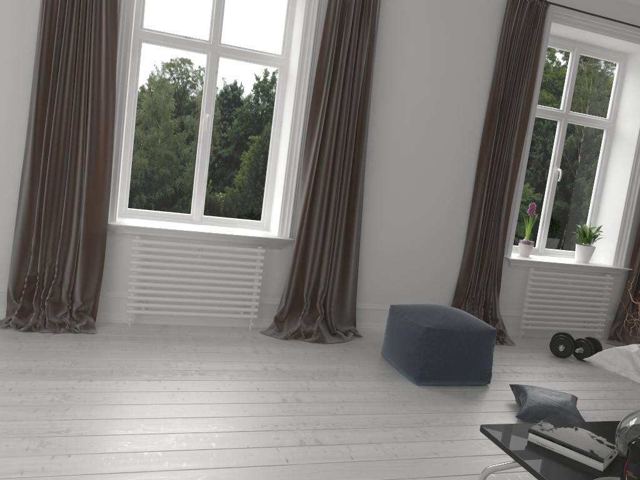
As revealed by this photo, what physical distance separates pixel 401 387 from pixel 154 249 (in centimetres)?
181

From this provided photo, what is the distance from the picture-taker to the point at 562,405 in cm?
297

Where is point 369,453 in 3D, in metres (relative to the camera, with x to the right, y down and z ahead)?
(0.22, 0.93, 2.42)

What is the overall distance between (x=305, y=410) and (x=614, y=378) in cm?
248

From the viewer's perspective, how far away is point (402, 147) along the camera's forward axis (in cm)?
421

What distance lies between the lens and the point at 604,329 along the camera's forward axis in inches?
201

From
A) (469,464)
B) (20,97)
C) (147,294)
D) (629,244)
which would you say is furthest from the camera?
(629,244)

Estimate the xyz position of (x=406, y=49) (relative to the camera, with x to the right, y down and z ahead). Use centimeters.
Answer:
(64, -141, 409)

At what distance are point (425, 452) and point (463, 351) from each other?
3.05 ft

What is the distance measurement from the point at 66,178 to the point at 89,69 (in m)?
0.69

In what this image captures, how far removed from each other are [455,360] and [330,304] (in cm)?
105

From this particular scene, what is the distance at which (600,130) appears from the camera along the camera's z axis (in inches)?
204

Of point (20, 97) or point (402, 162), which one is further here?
point (402, 162)

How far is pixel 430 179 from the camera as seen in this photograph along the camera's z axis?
170 inches

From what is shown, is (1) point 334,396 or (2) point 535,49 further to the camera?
(2) point 535,49

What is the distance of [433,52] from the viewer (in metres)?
4.16

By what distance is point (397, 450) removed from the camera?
2.48m

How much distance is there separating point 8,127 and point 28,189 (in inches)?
15.9

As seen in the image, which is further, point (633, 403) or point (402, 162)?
point (402, 162)

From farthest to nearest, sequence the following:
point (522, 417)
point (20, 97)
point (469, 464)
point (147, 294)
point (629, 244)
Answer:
point (629, 244) > point (147, 294) > point (20, 97) > point (522, 417) > point (469, 464)

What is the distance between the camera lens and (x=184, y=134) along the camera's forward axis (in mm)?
4053

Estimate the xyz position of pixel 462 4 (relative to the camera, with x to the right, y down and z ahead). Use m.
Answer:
(1.07, -1.77, 4.17)

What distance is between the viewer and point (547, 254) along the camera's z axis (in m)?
5.17
